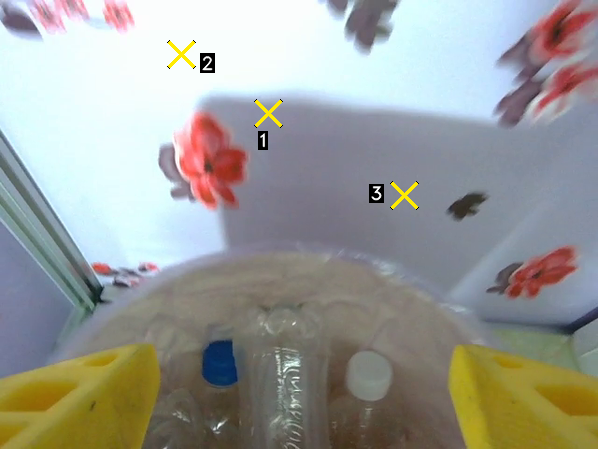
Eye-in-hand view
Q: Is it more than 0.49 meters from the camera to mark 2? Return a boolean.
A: False
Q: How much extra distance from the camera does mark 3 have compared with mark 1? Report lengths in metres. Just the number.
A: 0.062
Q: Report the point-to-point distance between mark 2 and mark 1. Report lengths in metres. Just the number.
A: 0.079
